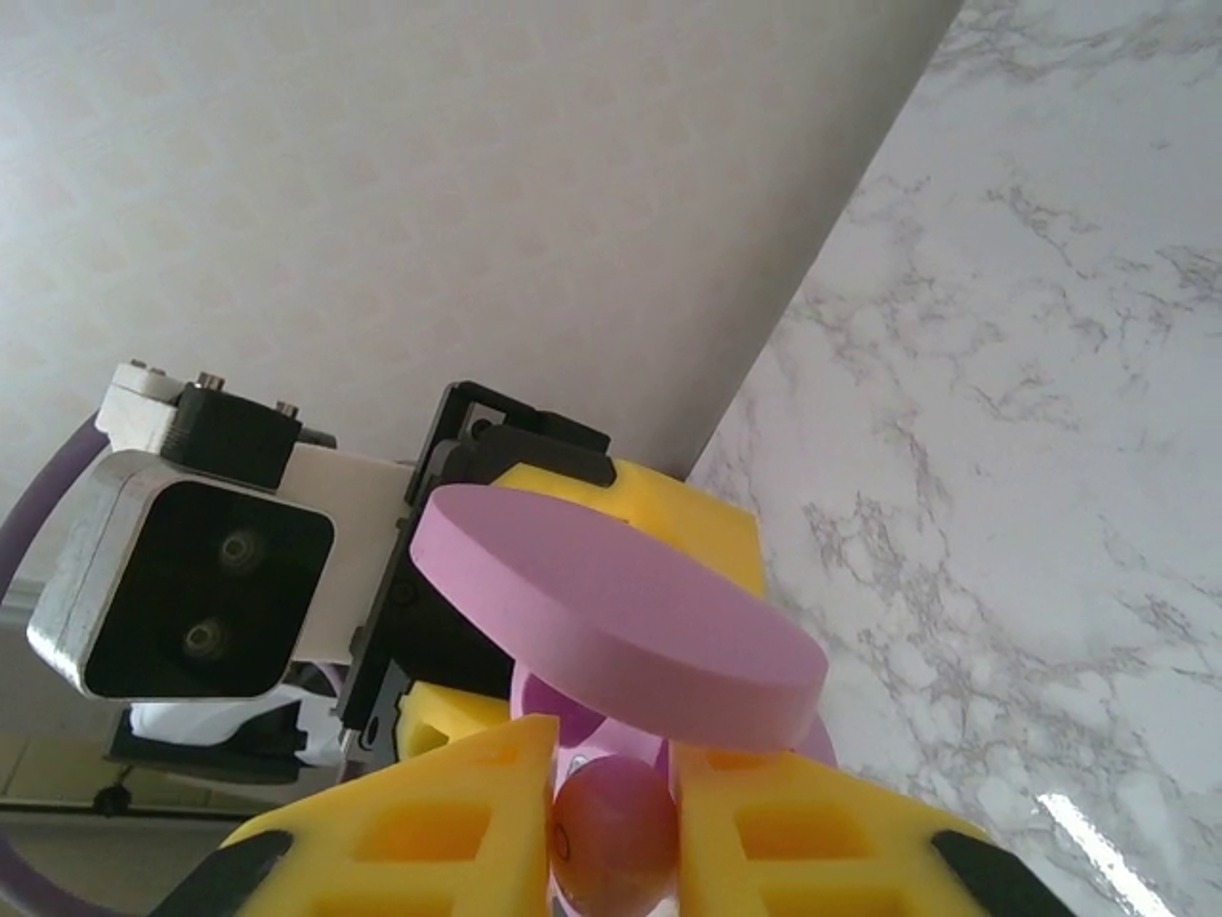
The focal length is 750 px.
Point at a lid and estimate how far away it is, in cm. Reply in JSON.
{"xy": [611, 612], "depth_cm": 7.2}
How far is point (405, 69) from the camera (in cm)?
55.2
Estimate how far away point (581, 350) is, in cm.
71.4
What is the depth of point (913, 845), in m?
0.061
